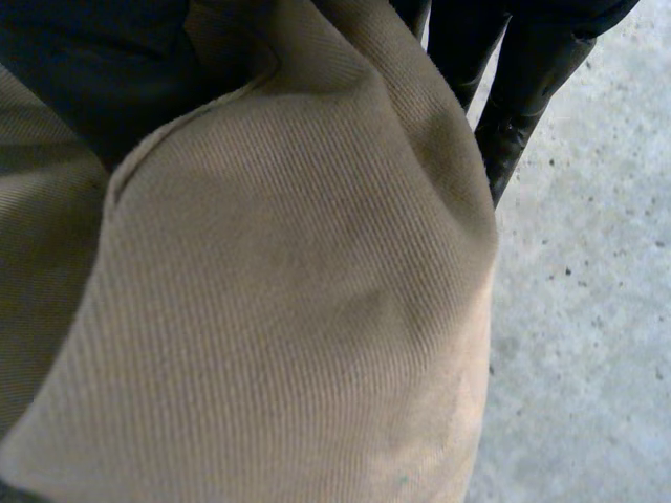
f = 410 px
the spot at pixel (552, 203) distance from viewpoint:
48 cm
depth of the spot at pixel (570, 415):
43 cm
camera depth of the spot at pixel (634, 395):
43 cm
